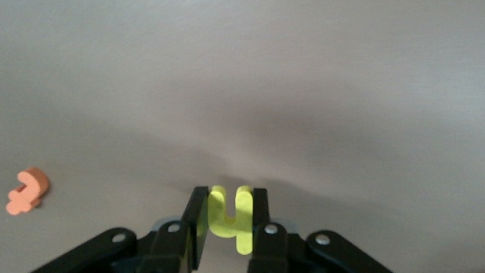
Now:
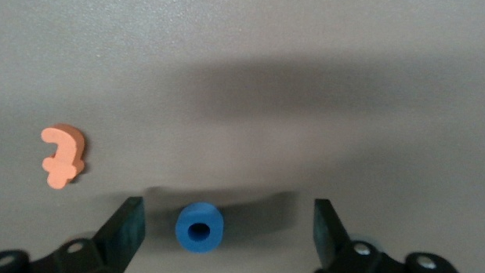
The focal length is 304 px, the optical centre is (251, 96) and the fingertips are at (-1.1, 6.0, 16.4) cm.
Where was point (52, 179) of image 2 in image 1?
[10, 206]
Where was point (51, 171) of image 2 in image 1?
[12, 200]
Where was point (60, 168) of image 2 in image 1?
[20, 201]
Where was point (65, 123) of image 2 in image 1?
[39, 169]
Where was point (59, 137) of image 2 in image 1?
[29, 180]
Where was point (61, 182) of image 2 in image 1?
[16, 210]
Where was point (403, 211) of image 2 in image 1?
out of view
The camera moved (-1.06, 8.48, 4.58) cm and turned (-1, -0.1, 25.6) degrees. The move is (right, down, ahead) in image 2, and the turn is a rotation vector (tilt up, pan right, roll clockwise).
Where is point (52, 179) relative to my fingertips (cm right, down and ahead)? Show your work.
Same point in image 1: (10, 206)
Lens distortion: small
Without the rotation = (10, 206) rotated by (1, 0.1, -25.6) degrees = (82, 292)
Parallax in y = 292 - 179 = 113 px
Pixels from centre = 292 - 96 = 196 px
Depth = (focal length × move down - pixels from centre × move ahead) / parallax = (304 × 8.48 - 196 × 4.58) / 113 = (2577.92 - 897.68) / 113 = 1680.24 / 113 = 14.9 cm
Right of the camera = (x - centre x) × depth / focal length = (52 - 251) × 14.9 / 304 = -9.8 cm
Down from the camera = (y - centre y) × depth / focal length = (179 - 96) × 14.9 / 304 = 4.1 cm
From the fingertips = (right, down, depth) - fingertips = (-9.8, 4.1, 14.9) - (-1.1, 6.0, 16.4) = (-8.7, -1.9, -1.5) cm
Between the fingers? no
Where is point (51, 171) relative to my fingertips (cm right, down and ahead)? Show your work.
Same point in image 1: (12, 200)
Lens distortion: small
Without the rotation = (12, 200) rotated by (1, 0.1, -25.6) degrees = (81, 286)
Parallax in y = 286 - 171 = 115 px
Pixels from centre = 286 - 96 = 190 px
Depth = (focal length × move down - pixels from centre × move ahead) / parallax = (304 × 8.48 - 190 × 4.58) / 115 = (2577.92 - 870.2) / 115 = 1707.72 / 115 = 14.8 cm
Right of the camera ≈ -9.9 cm
Down from the camera ≈ 3.7 cm
From the fingertips = (right, down, depth) - fingertips = (-9.9, 3.7, 14.8) - (-1.1, 6.0, 16.4) = (-8.8, -2.3, -1.6) cm
Between the fingers? no
